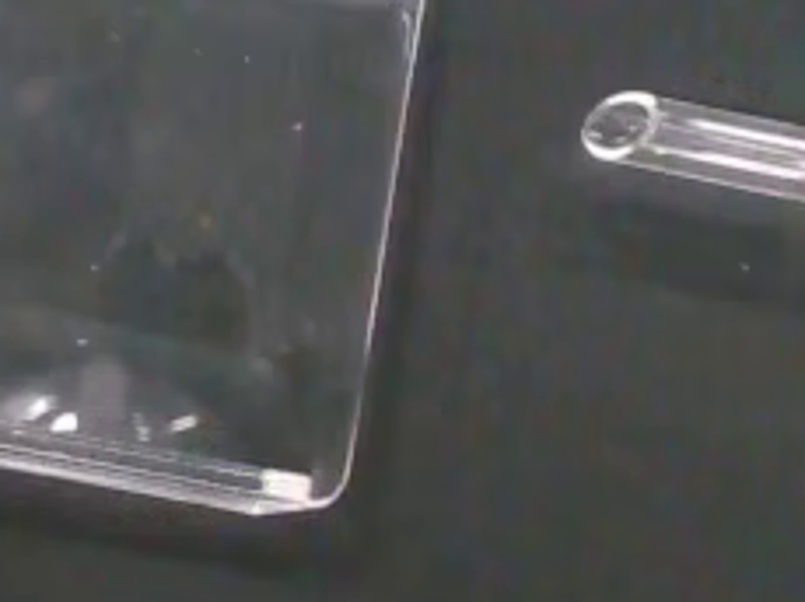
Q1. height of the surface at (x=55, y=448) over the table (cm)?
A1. It's 0.0 cm up.

